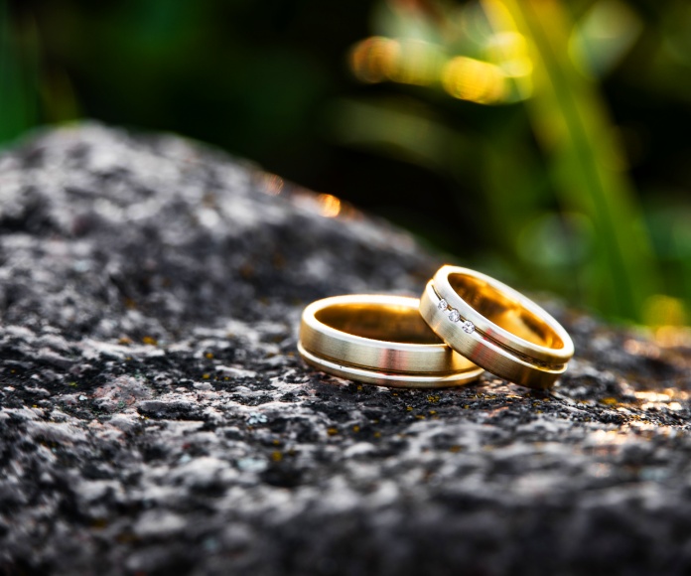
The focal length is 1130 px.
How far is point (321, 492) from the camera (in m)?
0.111
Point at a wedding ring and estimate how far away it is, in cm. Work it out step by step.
Pixel: (379, 343)
Opposite edges: (302, 321), (481, 372)
Span in pixels = √((481 − 302)² + (372 − 321)²) = 186 px
Real span ≈ 2.2 cm
Depth = focal length × real span / span in pixels = 1130 × 2.2 / 186 = 13.4 cm
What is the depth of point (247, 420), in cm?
12.3
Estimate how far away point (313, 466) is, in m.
0.116
